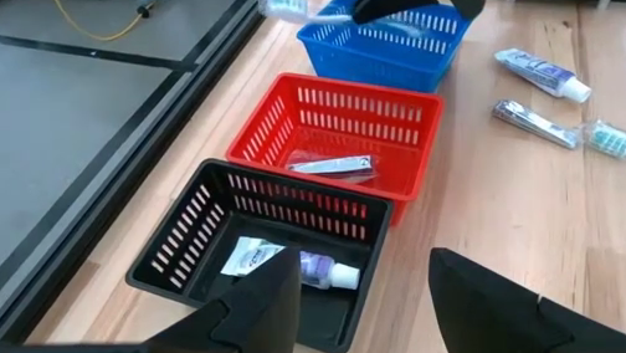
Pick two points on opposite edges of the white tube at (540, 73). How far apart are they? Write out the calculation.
Actual size ≈ 10.3 cm
Edge pixels: (495, 54), (589, 95)
Size in the image = sqrt((589 - 495)^2 + (95 - 54)^2) = 103 px
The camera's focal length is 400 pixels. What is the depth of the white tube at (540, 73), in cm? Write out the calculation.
Distance from the camera = focal length * actual size / size in the image = 400 * 10.3 / 103 = 40.0 cm
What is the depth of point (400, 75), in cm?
37.5
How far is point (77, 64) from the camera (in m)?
2.073
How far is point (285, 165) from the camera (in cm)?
36.5
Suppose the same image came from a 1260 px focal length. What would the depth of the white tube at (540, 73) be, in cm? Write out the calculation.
Distance from the camera = focal length * actual size / size in the image = 1260 * 10.3 / 103 = 126.0 cm
